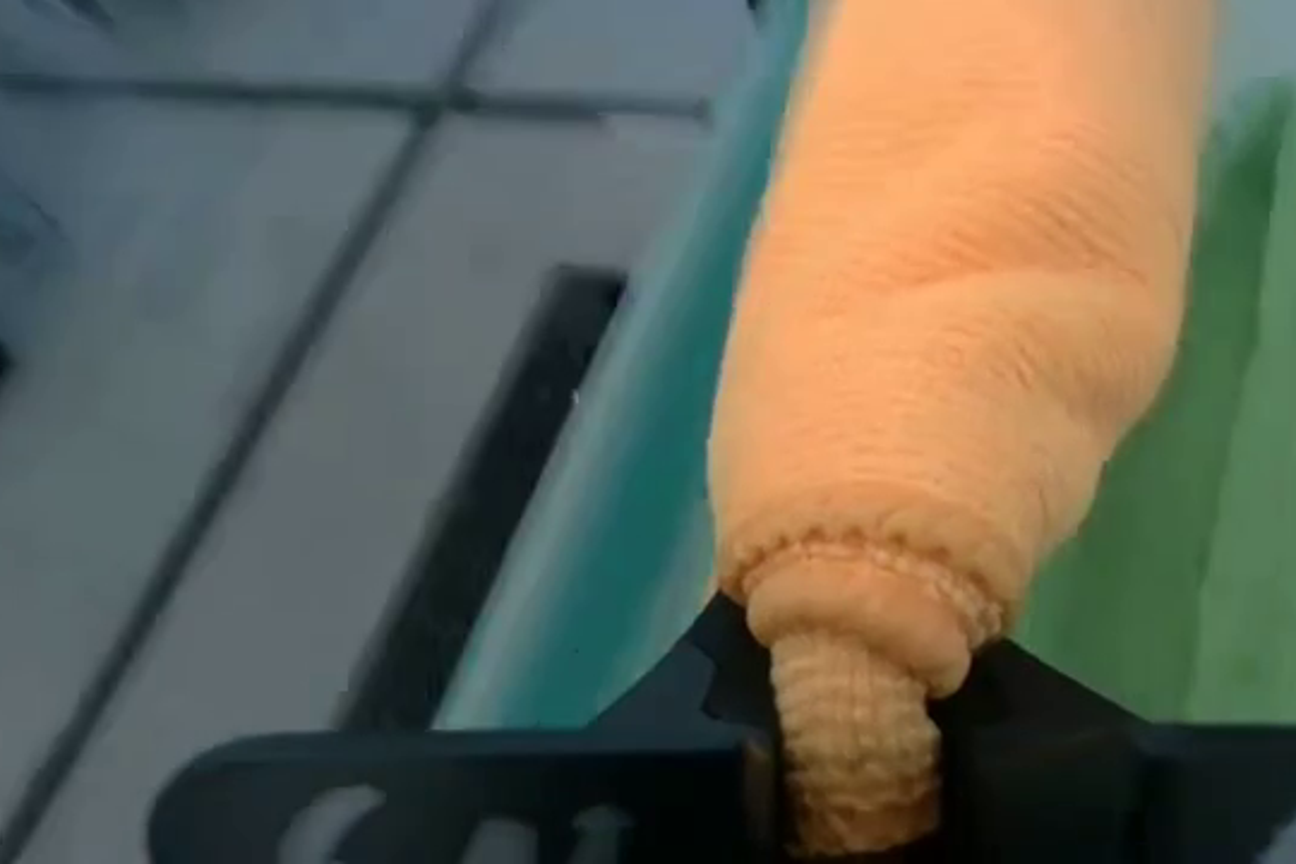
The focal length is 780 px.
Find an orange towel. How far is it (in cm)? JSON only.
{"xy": [958, 322], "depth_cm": 8.5}
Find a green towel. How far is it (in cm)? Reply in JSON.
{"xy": [1251, 586], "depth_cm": 14.0}
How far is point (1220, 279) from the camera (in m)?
0.18
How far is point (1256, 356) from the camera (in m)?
0.16
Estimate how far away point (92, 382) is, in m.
1.69
